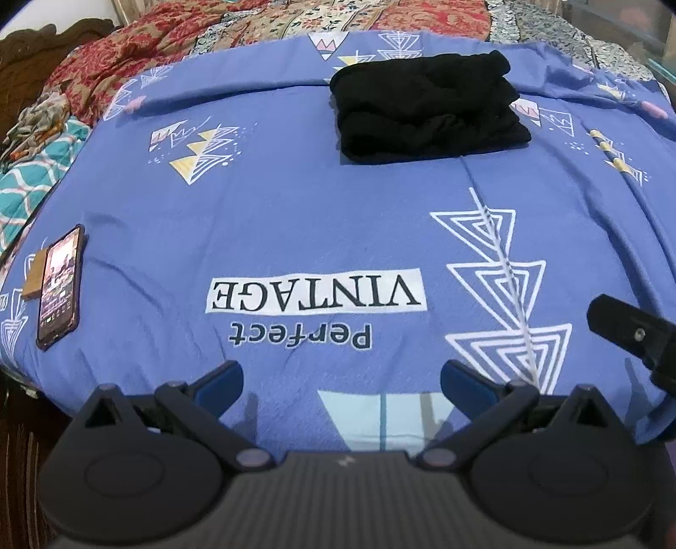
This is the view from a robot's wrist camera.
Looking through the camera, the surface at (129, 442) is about 55 mm away.
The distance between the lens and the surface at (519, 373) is 182 mm.
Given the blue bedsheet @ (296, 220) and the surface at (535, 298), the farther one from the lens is the blue bedsheet @ (296, 220).
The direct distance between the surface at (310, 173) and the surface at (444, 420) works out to 266 mm.
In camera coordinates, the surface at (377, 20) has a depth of 463 mm.
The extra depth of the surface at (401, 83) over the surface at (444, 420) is 143 mm.
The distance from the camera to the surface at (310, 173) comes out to 316 mm.
